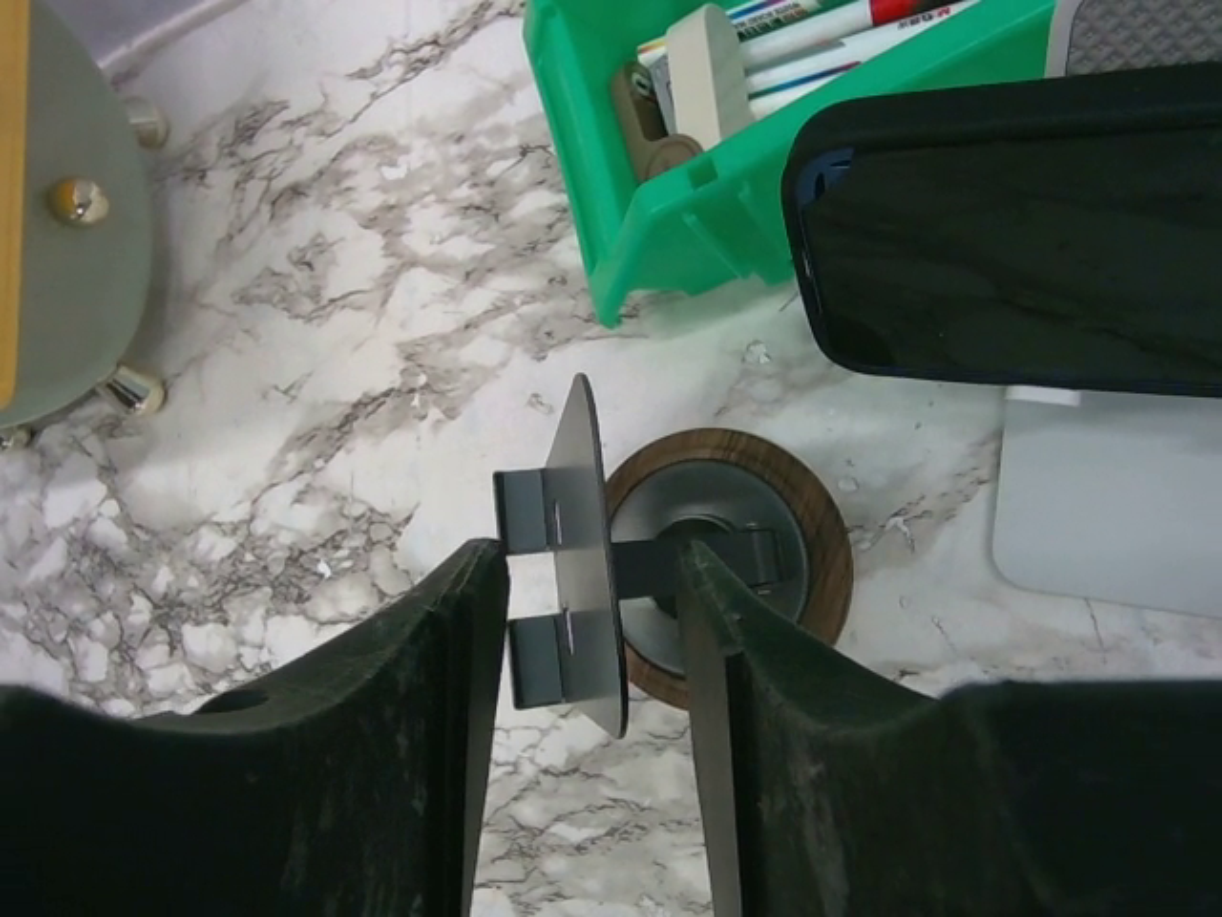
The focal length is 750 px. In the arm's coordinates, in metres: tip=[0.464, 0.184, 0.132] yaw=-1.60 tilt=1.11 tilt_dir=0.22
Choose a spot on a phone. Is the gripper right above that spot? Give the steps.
Phone: pixel (1016, 234)
Spot straight below the gripper: (605, 563)
Error right in the picture ≈ 0.082 m
Error up in the picture ≈ 0.057 m
Picture right, in the arm's axes = (cos(yaw), sin(yaw)) = (cos(-1.60), sin(-1.60)) = (-0.029, -1.000)
Picture up, in the arm's axes = (-sin(yaw), cos(yaw)) = (1.000, -0.029)
Move = error right × picture right + error up × picture up = 0.082 × (-0.029, -1.000) + 0.057 × (1.000, -0.029) = (0.055, -0.084) m
Goal = tip + move = (0.464, 0.184) + (0.055, -0.084) = (0.519, 0.100) m
Distance to move = √(0.055² + (-0.084)²) = 0.100 m
Lined up (within 0.02 m)? 0.100 ≥ 0.02, so no
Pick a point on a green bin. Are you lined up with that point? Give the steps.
Green bin: pixel (690, 230)
Spot straight below the gripper: (605, 563)
Error right in the picture ≈ 0.007 m
Error up in the picture ≈ 0.091 m
Picture right, in the arm's axes = (cos(yaw), sin(yaw)) = (cos(-1.60), sin(-1.60)) = (-0.029, -1.000)
Picture up, in the arm's axes = (-sin(yaw), cos(yaw)) = (1.000, -0.029)
Move = error right × picture right + error up × picture up = 0.007 × (-0.029, -1.000) + 0.091 × (1.000, -0.029) = (0.091, -0.010) m
Goal = tip + move = (0.464, 0.184) + (0.091, -0.010) = (0.555, 0.174) m
Distance to move = √(0.091² + (-0.010)²) = 0.092 m
Lined up (within 0.02 m)? 0.092 ≥ 0.02, so no
